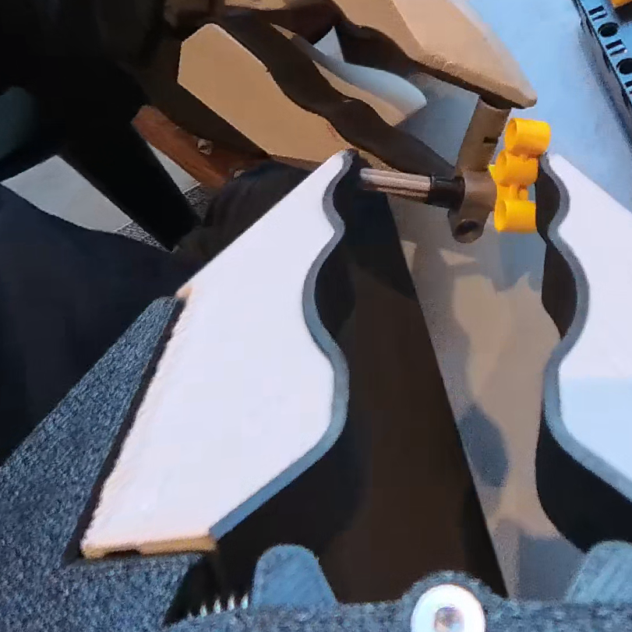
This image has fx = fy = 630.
distance camera to the spot at pixel column 239, row 407 (centimetres) ... 8.1
far object the spot at pixel column 545, row 137 vs the spot at pixel column 554, row 499 ... spot at pixel column 545, row 137
distant one of the spot at pixel column 404, row 104, the spot at pixel column 71, row 8 ... spot at pixel column 71, row 8
depth to the spot at pixel column 559, row 359 (centimetres) ... 8.0
the spot at pixel column 227, row 22 depth value (centimetres) ... 17.2
straight-line distance the spot at pixel column 71, row 8 to the spot at pixel column 239, row 407 (centimetres) ... 32.7
distance between the spot at pixel column 545, row 137 and the spot at pixel column 227, row 22 (centimetres) ... 9.7
